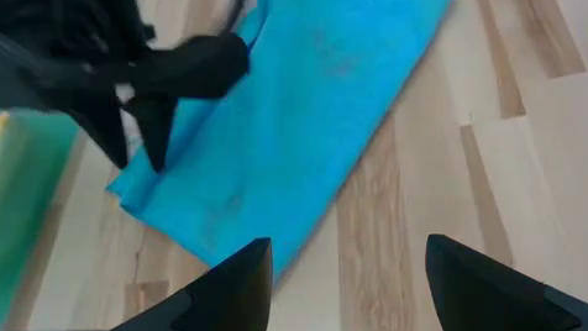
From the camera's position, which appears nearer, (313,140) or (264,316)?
(264,316)

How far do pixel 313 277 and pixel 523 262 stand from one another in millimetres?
127

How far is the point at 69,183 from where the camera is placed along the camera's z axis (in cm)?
39.5

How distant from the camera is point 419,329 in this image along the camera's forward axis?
22.4 centimetres

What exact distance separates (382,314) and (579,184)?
143 millimetres

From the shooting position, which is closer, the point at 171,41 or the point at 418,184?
the point at 418,184

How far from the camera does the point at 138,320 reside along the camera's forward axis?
0.062 meters

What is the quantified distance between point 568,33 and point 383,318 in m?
0.243

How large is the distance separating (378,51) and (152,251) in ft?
0.804

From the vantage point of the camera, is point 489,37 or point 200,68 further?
point 489,37

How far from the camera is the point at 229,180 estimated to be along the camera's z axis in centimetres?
32.5

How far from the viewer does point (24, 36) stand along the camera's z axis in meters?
0.214

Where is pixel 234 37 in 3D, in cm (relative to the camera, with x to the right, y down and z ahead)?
(-3.7, -7.9, 25.4)

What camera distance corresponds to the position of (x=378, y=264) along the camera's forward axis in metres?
0.251

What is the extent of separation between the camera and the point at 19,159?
0.368 meters

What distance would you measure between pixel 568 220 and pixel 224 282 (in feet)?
0.752

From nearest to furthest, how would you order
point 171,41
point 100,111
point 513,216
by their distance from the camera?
point 513,216, point 100,111, point 171,41

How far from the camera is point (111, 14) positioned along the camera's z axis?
9.72 inches

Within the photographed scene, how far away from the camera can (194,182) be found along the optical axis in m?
0.338

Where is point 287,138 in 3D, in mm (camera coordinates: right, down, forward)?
(-5, -21, 324)

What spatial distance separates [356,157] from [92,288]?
0.235 meters

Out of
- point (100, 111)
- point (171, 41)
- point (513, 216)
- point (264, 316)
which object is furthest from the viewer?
point (171, 41)

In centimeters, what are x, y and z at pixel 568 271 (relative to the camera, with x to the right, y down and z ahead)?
(15.3, 5.9, 21.2)
